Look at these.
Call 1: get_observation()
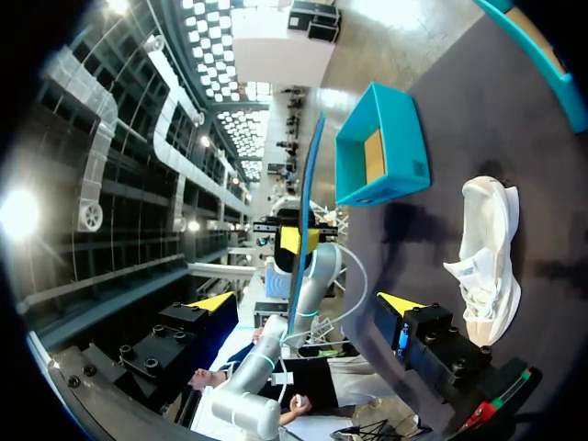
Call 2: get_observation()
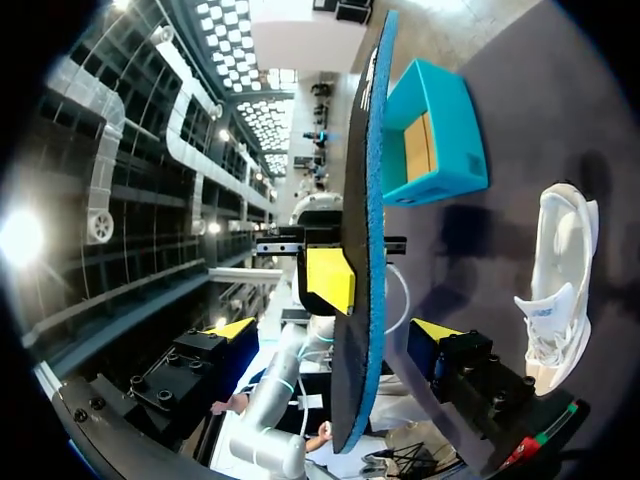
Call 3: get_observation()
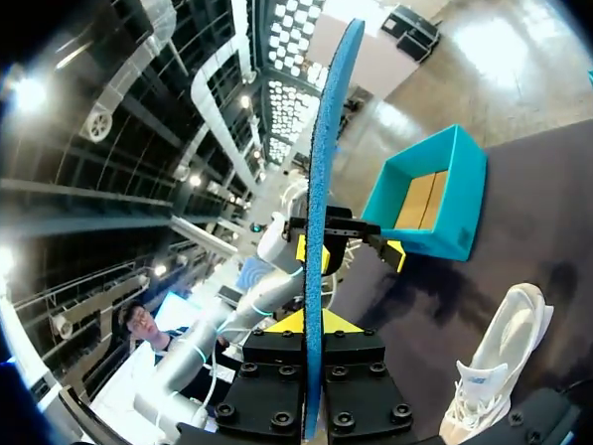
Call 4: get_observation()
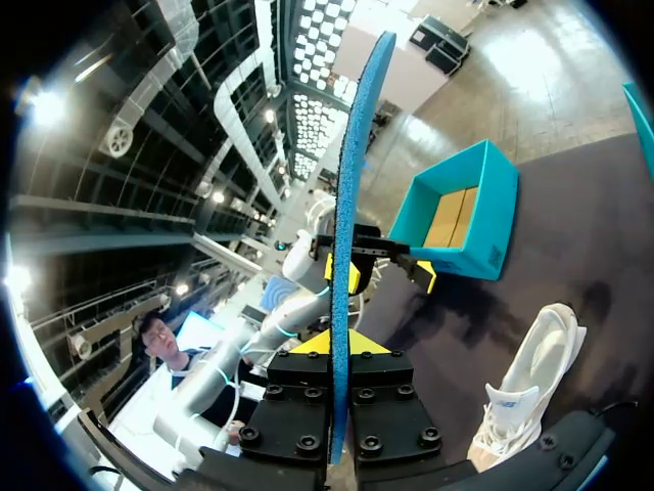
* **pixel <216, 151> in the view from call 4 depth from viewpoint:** 17ft
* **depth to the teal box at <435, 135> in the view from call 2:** 1ft
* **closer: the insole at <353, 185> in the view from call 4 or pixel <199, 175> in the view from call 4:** the insole at <353, 185> in the view from call 4
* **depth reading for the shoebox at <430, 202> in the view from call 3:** 2ft
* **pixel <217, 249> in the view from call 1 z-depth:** 26ft
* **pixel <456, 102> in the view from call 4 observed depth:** 9ft
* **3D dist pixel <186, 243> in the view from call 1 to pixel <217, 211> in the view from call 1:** 7ft
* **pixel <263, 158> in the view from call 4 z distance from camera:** 25ft
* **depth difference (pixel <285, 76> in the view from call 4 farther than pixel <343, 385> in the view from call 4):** 18ft
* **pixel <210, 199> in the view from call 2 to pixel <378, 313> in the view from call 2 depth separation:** 21ft
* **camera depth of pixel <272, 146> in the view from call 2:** 25ft
